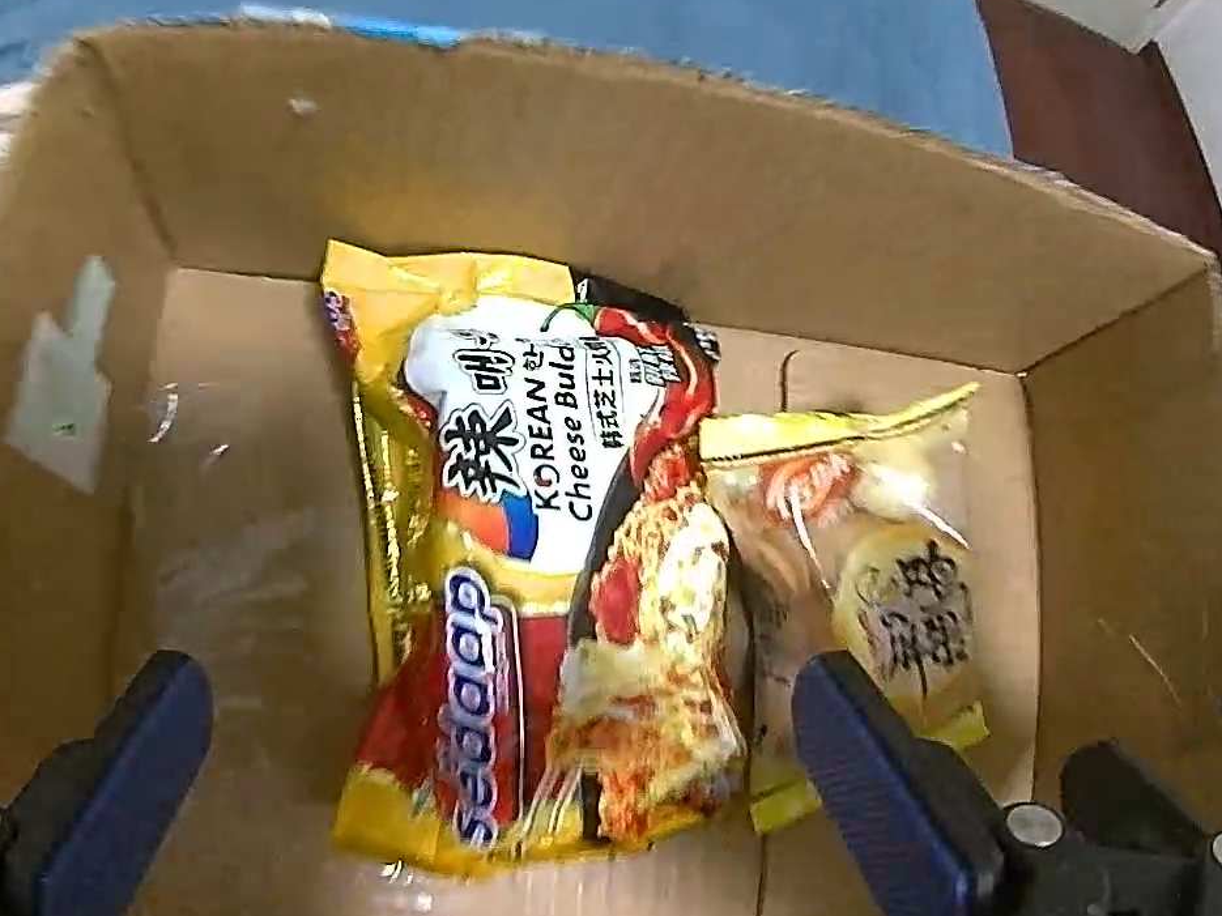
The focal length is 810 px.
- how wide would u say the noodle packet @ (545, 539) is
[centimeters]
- It's about 9.6 centimeters across.
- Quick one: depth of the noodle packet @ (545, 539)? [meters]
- The camera is 0.192 meters from the noodle packet @ (545, 539).
